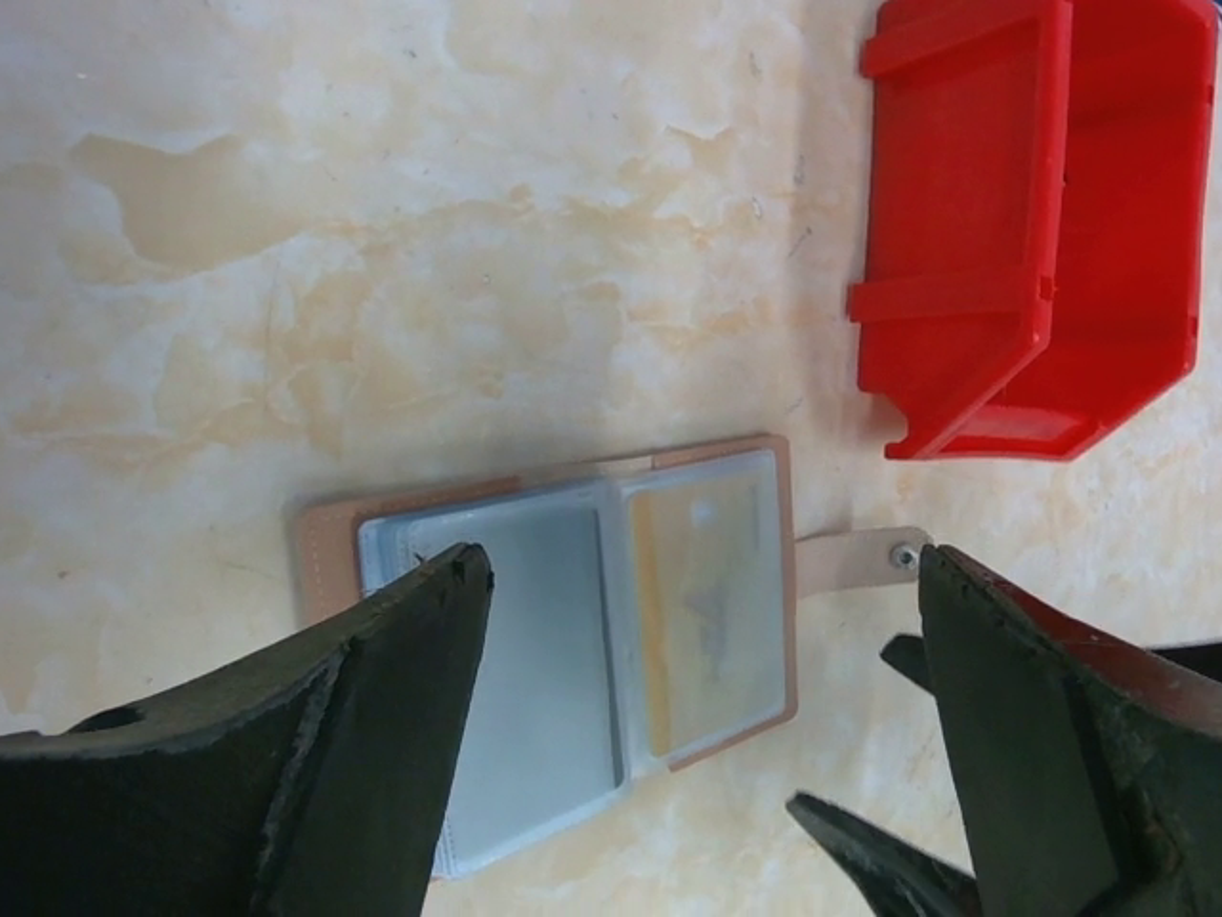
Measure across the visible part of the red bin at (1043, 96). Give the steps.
True size ~ 13.0 cm
Edges: (869, 220), (1199, 236)
Size in the image = sqrt((1199 - 869)**2 + (236 - 220)**2) = 330 px
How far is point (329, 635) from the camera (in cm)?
10.0
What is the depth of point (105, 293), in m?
0.169
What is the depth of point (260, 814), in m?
0.073
